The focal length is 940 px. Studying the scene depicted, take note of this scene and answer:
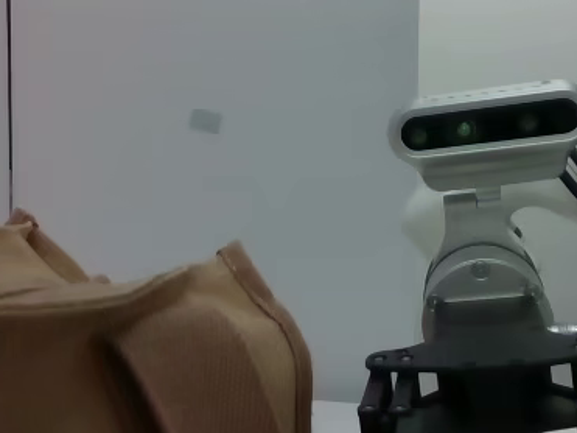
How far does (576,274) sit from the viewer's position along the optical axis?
232.8 cm

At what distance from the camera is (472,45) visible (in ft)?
7.05

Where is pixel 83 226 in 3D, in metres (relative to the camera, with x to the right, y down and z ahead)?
(-0.209, 0.010, 0.967)

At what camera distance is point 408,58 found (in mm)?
920

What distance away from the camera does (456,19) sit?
7.038 feet

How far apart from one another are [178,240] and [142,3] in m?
0.24

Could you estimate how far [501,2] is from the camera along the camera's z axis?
83.83 inches

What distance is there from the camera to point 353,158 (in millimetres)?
943

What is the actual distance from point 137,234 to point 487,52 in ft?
4.52

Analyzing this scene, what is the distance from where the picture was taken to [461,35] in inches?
84.62

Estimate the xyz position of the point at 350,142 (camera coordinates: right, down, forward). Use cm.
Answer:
(6.2, -7.4, 94.0)

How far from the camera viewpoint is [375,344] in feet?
3.13

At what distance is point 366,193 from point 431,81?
1278 mm

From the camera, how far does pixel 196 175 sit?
0.96 m

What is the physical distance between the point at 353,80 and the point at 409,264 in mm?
192

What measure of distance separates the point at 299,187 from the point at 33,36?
0.30 metres

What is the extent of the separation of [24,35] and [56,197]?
0.537ft

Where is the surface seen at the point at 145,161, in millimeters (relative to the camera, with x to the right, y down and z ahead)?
(-145, -56, 956)
